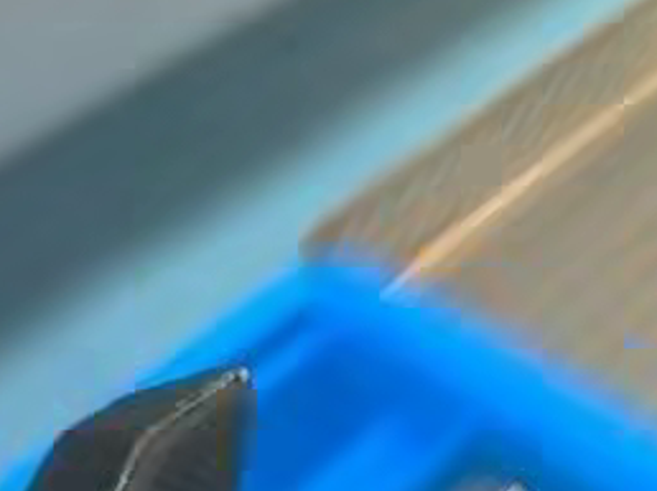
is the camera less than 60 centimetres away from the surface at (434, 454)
yes
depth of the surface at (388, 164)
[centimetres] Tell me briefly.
The range from the camera to the surface at (388, 164) is 43.1 centimetres.
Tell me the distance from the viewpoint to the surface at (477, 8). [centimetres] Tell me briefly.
Along the camera's viewing axis, the surface at (477, 8) is 52.3 centimetres out.
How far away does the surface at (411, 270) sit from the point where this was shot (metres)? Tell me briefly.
Along the camera's viewing axis, the surface at (411, 270) is 0.371 metres out.
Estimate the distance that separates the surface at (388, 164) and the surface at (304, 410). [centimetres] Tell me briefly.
The estimated distance from the surface at (304, 410) to the surface at (388, 164) is 17.7 centimetres.
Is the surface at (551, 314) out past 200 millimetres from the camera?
yes
